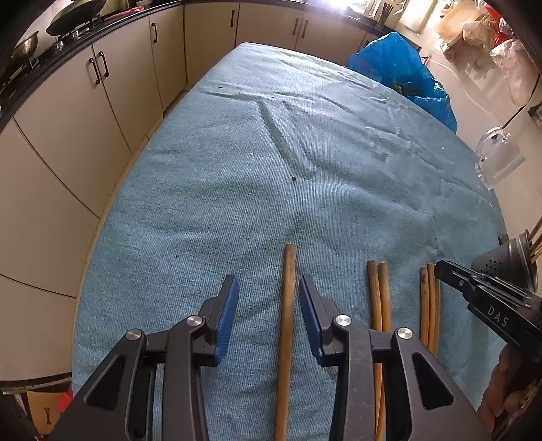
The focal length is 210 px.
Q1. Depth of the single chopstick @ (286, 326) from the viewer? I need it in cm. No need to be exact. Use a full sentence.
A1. In camera coordinates, the single chopstick @ (286, 326) has a depth of 12cm.

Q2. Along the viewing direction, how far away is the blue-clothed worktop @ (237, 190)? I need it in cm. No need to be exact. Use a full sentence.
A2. In camera coordinates, the blue-clothed worktop @ (237, 190) has a depth of 15cm.

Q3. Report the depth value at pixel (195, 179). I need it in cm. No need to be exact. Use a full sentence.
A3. From the viewpoint of this photo, pixel (195, 179) is 15cm away.

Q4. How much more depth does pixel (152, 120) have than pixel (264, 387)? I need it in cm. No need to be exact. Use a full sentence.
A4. Pixel (152, 120) is more remote from the camera than pixel (264, 387) by 88cm.

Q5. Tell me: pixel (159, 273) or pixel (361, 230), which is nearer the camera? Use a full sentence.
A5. Of pixel (159, 273) and pixel (361, 230), the lower depth value goes to pixel (159, 273).

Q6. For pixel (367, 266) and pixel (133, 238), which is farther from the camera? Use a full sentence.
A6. Checking pixel (367, 266) against pixel (133, 238), the farther from the camera turns out to be pixel (367, 266).

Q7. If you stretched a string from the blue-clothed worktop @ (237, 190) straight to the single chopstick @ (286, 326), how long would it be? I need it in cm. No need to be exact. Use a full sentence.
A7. The blue-clothed worktop @ (237, 190) and the single chopstick @ (286, 326) are 10cm apart.

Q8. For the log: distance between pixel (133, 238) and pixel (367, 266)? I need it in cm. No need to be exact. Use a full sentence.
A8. Measured in 3D, the distance from pixel (133, 238) to pixel (367, 266) is 18cm.

